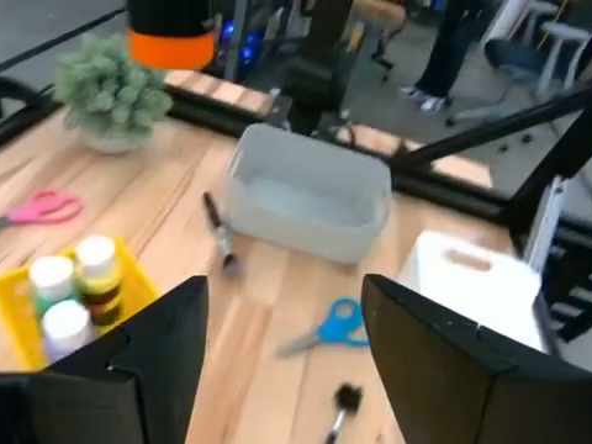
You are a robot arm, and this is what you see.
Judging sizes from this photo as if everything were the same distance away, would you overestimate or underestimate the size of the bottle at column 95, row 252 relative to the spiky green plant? Overestimate.
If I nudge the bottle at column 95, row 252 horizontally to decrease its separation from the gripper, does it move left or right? Right.
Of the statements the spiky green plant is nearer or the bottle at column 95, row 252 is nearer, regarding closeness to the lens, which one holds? The bottle is nearer.
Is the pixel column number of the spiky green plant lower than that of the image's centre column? Yes.
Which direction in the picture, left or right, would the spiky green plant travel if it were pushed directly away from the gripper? Left.
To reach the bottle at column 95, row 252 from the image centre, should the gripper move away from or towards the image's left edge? Towards.
